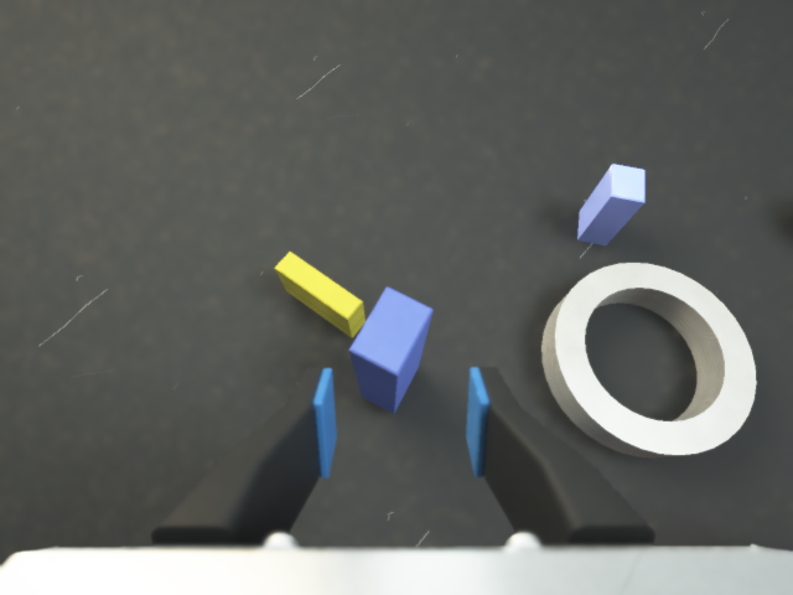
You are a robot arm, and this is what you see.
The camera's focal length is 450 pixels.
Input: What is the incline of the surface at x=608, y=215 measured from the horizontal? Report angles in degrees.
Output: 90 deg
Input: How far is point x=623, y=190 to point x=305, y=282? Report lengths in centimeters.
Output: 18.7 centimetres
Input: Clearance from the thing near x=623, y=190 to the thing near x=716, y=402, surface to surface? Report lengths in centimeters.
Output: 2.4 centimetres
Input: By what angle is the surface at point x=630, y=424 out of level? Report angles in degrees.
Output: 0 deg
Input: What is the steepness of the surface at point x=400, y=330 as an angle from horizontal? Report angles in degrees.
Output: 0 deg
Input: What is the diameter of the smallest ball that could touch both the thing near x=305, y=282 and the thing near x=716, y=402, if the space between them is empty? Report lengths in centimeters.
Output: 10.8 centimetres
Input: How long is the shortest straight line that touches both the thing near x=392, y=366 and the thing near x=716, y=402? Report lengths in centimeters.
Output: 7.4 centimetres
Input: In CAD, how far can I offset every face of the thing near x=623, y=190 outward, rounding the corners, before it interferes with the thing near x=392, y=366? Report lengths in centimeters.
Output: 13.9 centimetres
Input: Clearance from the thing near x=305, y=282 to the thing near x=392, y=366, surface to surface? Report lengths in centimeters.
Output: 2.2 centimetres
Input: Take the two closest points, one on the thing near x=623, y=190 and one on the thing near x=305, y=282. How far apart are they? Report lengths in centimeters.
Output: 15.1 centimetres
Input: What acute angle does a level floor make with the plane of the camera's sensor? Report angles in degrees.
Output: 23 deg
